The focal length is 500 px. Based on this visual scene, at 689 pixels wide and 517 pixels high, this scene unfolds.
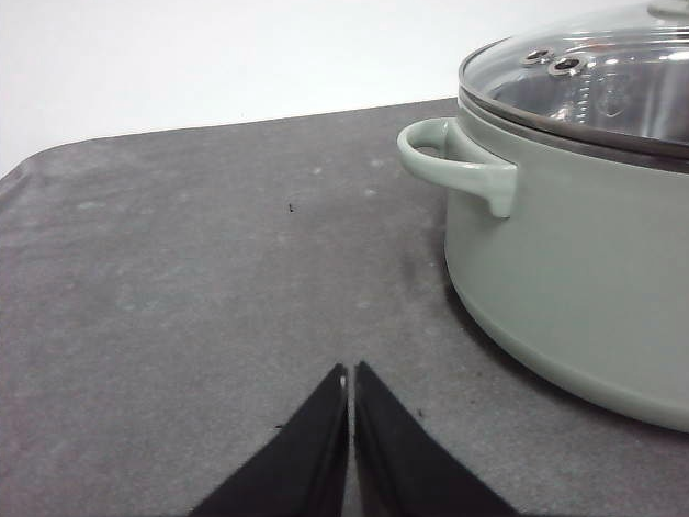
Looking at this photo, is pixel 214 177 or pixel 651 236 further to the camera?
pixel 214 177

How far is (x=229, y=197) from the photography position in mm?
512

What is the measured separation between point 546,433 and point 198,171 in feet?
1.535

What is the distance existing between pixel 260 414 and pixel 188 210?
0.281 m

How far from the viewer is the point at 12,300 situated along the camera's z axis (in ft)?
1.269

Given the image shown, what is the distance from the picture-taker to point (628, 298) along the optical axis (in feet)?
0.630

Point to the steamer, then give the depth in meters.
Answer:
(574, 247), 0.199 meters

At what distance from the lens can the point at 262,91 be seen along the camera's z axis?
0.703 m

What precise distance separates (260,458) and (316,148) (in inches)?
21.68

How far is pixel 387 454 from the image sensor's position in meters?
0.084

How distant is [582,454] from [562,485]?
20 mm

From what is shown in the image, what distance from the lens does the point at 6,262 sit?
1.436ft

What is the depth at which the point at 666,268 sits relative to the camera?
178 millimetres

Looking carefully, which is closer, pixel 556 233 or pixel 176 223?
pixel 556 233

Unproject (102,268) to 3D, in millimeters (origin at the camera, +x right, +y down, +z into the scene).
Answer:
(-198, 8, 415)

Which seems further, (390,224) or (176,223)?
(176,223)

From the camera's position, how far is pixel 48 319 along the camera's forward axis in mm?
361

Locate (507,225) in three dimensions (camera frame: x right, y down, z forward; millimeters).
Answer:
(73, -15, 223)
